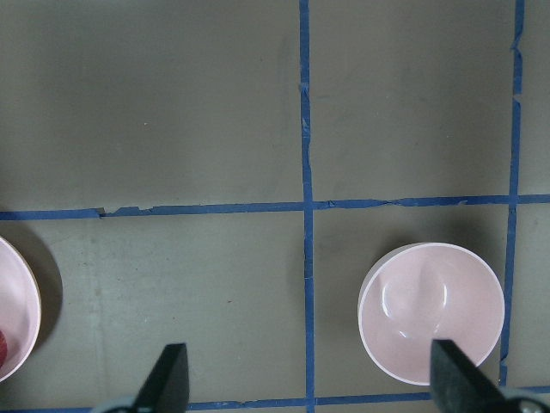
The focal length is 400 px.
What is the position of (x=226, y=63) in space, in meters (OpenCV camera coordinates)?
(-0.057, -0.150, 0.424)

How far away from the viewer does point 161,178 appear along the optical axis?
0.438 m

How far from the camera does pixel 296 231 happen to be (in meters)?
0.450

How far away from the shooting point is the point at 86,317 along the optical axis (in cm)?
45.5

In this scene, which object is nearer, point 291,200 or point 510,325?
point 291,200

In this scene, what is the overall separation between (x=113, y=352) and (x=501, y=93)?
1.735 ft

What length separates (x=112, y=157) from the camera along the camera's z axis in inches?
17.07

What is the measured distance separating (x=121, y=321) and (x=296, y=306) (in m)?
0.202

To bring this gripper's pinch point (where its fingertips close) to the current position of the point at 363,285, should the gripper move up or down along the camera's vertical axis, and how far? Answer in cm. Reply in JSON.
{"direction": "down", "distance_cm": 2.8}

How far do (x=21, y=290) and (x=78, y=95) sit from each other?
0.744ft

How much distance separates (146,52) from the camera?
1.379 feet

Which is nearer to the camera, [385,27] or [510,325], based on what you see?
[385,27]

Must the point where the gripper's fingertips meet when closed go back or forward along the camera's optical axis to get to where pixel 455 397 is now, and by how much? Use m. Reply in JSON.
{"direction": "back", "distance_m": 0.034}

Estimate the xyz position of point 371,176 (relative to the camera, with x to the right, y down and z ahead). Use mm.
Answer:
(103, -30, 445)

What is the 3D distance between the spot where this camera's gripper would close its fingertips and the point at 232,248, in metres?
0.298

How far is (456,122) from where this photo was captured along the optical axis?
1.444 feet

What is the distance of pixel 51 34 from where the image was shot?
0.415m

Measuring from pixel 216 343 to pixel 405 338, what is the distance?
22.2 cm

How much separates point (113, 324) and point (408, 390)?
36.0 centimetres

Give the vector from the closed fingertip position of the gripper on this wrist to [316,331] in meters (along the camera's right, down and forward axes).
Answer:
(0.032, 0.090, 0.307)

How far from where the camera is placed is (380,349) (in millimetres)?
429

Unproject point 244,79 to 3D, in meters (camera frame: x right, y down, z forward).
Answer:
(-0.038, -0.133, 0.427)

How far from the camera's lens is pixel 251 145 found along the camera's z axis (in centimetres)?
43.6

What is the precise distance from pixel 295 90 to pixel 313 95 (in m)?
0.020
